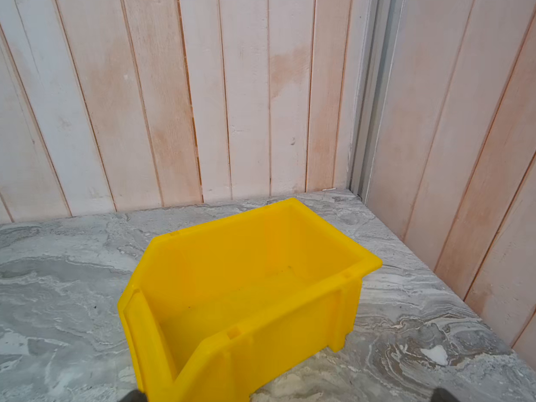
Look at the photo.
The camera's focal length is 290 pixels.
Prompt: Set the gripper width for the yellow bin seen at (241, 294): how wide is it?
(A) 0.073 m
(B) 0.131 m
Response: B

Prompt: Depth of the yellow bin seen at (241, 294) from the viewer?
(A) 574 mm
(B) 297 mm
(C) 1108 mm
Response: B

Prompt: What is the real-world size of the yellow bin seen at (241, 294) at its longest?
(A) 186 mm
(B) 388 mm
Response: A

